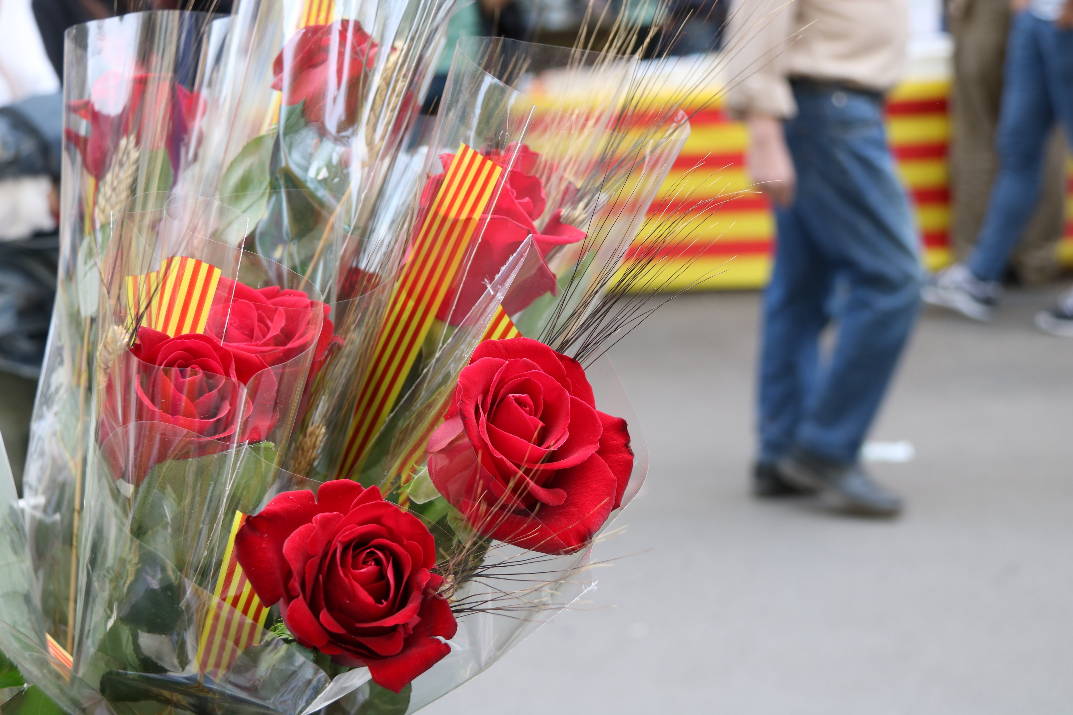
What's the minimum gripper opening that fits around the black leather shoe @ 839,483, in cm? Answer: 9.5 cm
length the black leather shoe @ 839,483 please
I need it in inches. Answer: 11.6 in
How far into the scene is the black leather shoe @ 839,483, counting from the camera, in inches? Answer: 138.1 in
